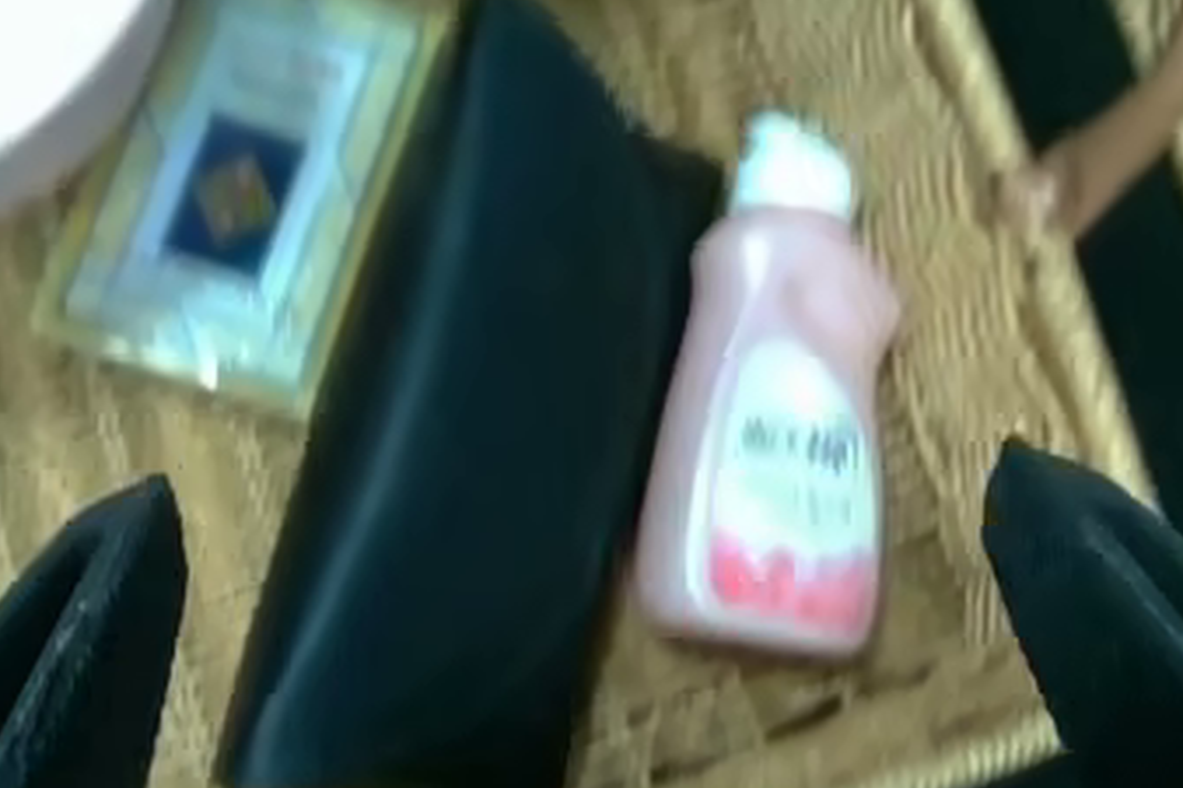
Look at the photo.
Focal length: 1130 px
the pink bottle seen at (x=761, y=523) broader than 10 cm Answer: no
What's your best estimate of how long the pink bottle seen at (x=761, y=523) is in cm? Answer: 10.7 cm
